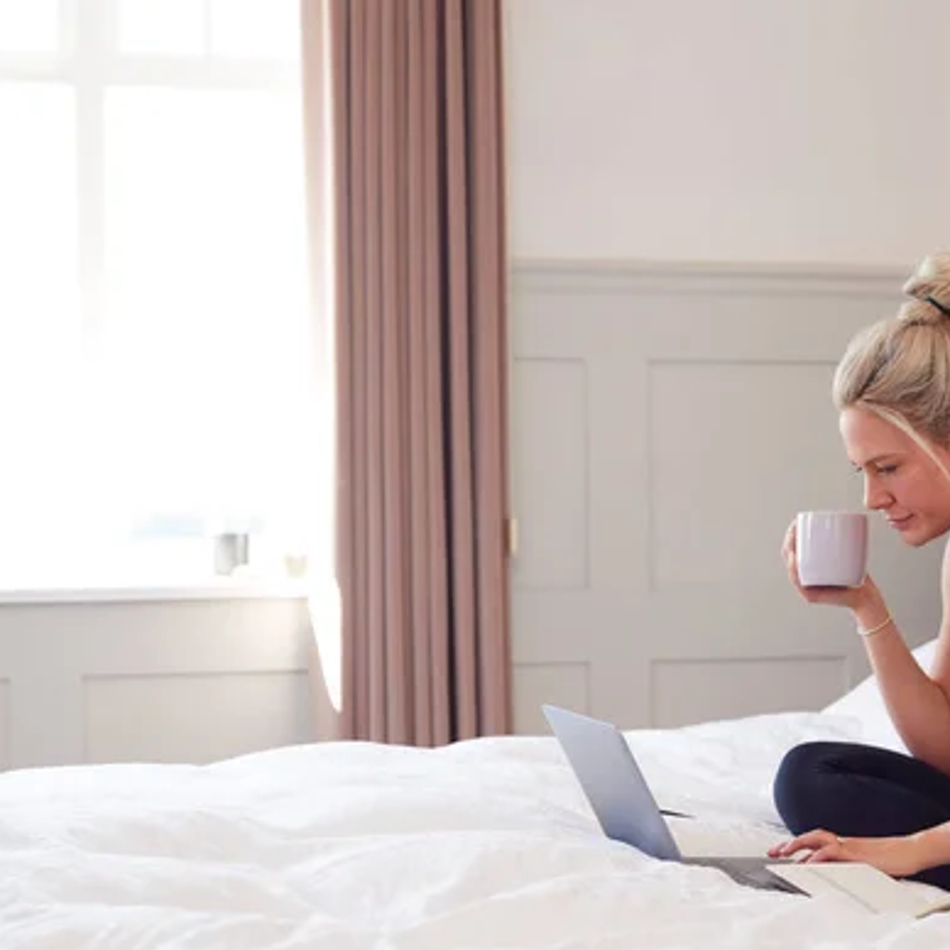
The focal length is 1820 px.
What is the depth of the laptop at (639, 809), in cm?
192.7
